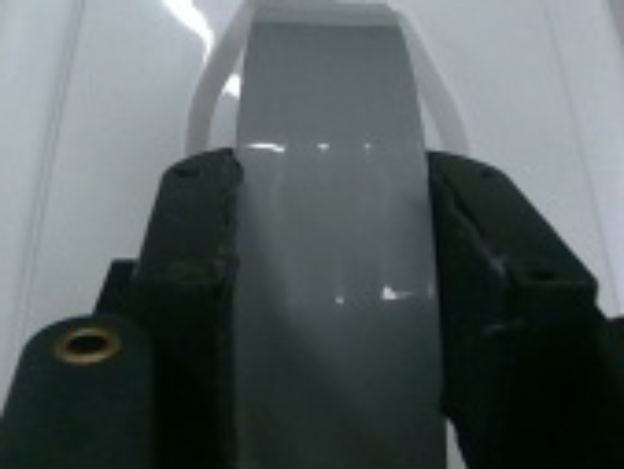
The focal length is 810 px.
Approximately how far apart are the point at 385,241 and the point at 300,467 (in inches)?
1.06

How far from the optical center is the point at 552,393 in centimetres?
8.0

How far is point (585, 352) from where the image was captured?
0.253 feet

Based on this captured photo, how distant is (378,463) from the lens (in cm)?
9.1

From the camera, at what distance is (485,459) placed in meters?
0.084

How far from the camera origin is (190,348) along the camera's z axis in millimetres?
76

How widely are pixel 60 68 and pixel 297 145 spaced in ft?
0.352

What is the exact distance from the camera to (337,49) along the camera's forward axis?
0.434 feet

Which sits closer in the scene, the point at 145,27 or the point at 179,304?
the point at 179,304

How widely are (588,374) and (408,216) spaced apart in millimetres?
29

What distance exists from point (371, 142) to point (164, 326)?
0.142 feet

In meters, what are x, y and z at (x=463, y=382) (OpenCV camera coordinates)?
(0.016, 0.015, 0.087)

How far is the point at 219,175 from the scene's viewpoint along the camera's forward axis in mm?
97

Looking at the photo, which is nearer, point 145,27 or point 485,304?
point 485,304

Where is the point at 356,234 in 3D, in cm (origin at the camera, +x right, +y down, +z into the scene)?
(0.5, 0.0, 9.6)

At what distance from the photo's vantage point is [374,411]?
0.091 m

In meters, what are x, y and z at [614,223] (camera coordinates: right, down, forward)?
(0.071, -0.003, 0.194)

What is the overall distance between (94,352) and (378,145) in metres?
0.050

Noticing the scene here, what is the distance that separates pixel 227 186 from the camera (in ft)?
0.311
